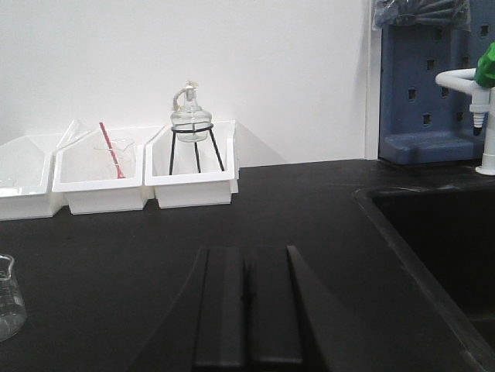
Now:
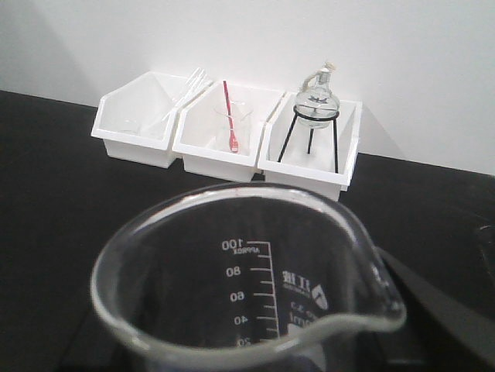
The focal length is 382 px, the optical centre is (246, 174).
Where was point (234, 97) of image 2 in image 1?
[116, 141]
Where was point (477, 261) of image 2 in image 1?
[358, 212]
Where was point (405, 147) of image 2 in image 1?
[283, 152]
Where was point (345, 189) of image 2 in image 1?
[236, 190]
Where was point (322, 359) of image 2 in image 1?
out of view
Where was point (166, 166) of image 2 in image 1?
[51, 214]
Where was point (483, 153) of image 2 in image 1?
[345, 141]
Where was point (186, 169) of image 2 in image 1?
[73, 212]
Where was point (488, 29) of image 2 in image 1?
[313, 38]
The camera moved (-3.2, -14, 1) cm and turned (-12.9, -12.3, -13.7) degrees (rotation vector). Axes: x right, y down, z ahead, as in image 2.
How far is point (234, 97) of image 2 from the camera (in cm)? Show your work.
In image 1: (116, 141)
Lens distortion: small
Without the rotation = (116, 141) rotated by (12.9, 12.3, 13.7) degrees = (219, 34)
Parallax in y = 34 - 97 = -63 px
Pixels from centre = 34 - 174 = -140 px
Depth = (focal length * move down - pixels from centre * move ahead) / parallax = (382 * (-14) - (-140) * 1) / (-63) = (-5348 - (-140)) / (-63) = -5208 / (-63) = 82.7 cm
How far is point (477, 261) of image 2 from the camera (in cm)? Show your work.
In image 1: (358, 212)
Lens distortion: small
Without the rotation = (358, 212) rotated by (12.9, 12.3, 13.7) degrees = (450, 164)
Parallax in y = 164 - 261 = -97 px
Pixels from centre = 164 - 174 = -10 px
Depth = (focal length * move down - pixels from centre * move ahead) / parallax = (382 * (-14) - (-10) * 1) / (-97) = (-5348 - (-10)) / (-97) = -5338 / (-97) = 55.0 cm
